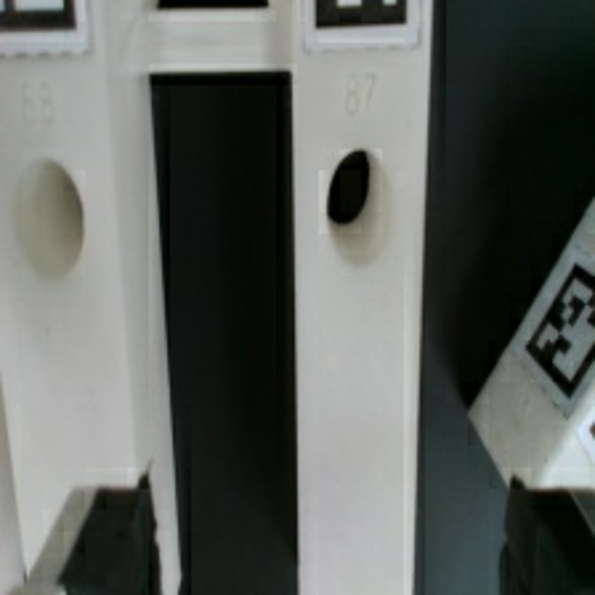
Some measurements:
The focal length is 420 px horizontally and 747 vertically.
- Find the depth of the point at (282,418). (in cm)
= 13.9
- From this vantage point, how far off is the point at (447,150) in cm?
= 12.7
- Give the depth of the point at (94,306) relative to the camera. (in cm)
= 10.0
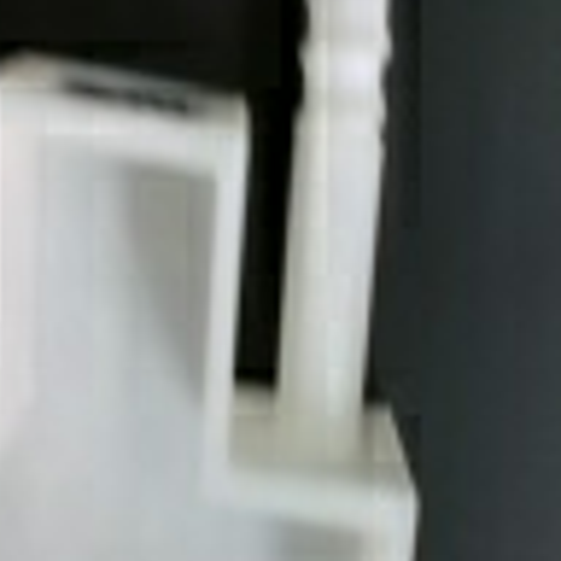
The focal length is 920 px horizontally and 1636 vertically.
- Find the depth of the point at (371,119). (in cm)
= 15.0
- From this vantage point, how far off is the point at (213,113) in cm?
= 16.3
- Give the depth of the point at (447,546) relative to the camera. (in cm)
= 17.8
